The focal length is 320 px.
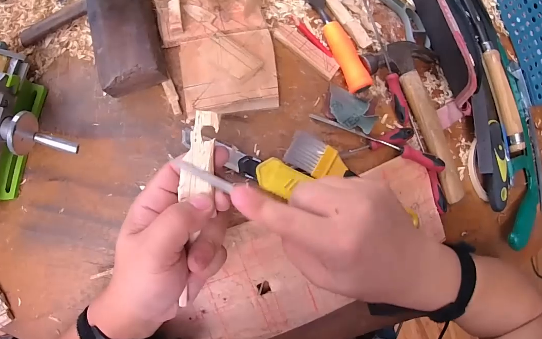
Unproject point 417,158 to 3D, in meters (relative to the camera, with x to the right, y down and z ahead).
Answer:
(0.151, -0.010, 0.299)

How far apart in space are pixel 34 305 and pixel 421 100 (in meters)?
0.482

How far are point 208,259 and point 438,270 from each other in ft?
0.561

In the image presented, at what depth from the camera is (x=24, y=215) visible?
0.262m

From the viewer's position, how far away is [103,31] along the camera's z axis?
249mm

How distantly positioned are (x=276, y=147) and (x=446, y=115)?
0.665ft

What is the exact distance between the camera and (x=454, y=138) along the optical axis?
33.6cm

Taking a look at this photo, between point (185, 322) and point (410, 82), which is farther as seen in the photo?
point (410, 82)

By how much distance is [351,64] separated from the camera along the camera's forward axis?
0.301 m

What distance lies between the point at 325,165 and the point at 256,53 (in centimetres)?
12.9

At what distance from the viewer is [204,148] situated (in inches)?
8.38

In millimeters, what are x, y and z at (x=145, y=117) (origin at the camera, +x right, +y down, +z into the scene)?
(-122, -50, 291)

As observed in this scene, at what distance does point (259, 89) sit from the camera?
29.7 centimetres

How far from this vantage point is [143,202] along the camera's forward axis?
0.678 feet

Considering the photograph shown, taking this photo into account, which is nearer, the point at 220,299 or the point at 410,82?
the point at 220,299

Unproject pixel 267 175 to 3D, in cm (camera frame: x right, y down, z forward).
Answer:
(-0.3, 0.5, 28.3)

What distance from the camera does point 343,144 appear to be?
0.312 m

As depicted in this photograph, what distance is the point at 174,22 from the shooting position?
26.8 cm

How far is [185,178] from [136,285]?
0.265 ft

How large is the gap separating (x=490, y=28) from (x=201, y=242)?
47.0cm
